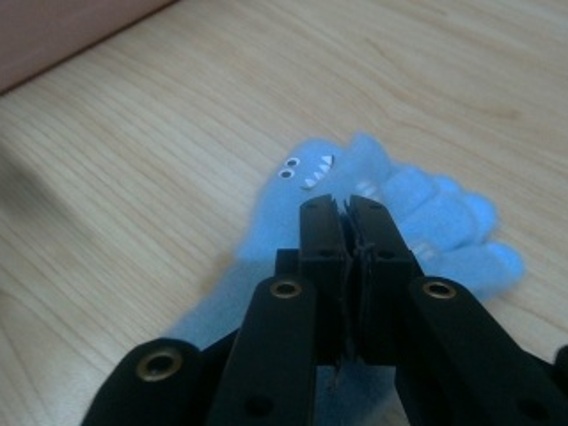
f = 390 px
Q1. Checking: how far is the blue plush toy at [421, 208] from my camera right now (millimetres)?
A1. 147 millimetres

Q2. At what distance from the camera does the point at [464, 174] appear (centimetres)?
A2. 17.7 centimetres

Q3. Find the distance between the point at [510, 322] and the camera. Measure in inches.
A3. 5.5 inches

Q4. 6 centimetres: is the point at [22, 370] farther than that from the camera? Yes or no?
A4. yes

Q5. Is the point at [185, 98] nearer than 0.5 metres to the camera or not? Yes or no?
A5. yes

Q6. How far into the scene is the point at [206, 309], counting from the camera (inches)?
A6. 5.1 inches

